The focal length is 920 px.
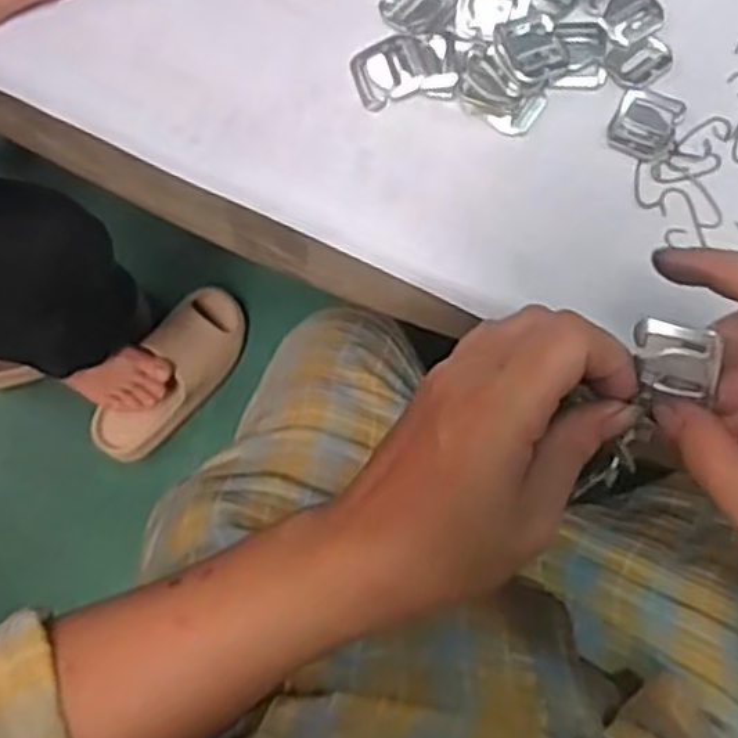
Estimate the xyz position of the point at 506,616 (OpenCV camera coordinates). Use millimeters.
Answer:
(59, 101, 404)

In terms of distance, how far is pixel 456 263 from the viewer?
42.6cm

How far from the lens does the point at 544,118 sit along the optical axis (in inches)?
16.78

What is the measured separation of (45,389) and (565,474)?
1067 mm

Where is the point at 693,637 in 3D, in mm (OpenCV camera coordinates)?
(174, 140, 505)

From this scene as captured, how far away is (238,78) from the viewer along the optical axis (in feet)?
1.462

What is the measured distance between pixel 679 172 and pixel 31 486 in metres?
1.079

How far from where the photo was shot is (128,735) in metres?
0.327

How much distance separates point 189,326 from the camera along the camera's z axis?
1.187 m

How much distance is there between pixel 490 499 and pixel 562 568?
0.775 ft

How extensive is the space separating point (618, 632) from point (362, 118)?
11.41 inches

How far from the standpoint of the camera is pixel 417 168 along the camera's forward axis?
0.432m

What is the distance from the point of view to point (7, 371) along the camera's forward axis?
48.81 inches

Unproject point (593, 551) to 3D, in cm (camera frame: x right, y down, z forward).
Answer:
(12.9, 10.1, 53.6)

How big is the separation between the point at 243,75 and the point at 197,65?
2.3 cm

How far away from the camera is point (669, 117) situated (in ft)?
1.365

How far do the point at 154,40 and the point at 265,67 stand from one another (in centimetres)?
5.8

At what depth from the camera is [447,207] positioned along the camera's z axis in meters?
0.430

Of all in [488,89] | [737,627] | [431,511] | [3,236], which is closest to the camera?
[431,511]

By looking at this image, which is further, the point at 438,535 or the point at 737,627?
the point at 737,627

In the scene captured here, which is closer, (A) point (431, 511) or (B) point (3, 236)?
(A) point (431, 511)

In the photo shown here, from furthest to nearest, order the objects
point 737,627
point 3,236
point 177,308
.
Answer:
point 177,308, point 3,236, point 737,627

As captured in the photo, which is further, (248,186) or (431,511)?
(248,186)
